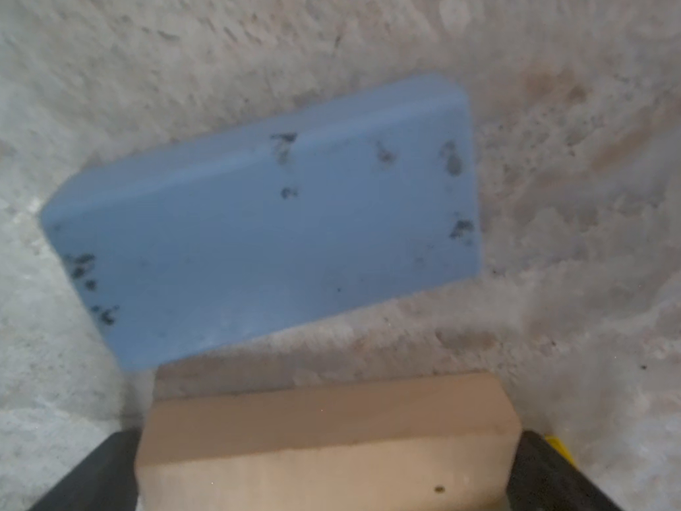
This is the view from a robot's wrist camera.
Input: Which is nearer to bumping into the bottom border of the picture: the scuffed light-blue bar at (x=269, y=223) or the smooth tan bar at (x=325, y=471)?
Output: the smooth tan bar
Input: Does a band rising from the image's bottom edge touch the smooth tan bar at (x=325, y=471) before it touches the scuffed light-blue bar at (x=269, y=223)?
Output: yes
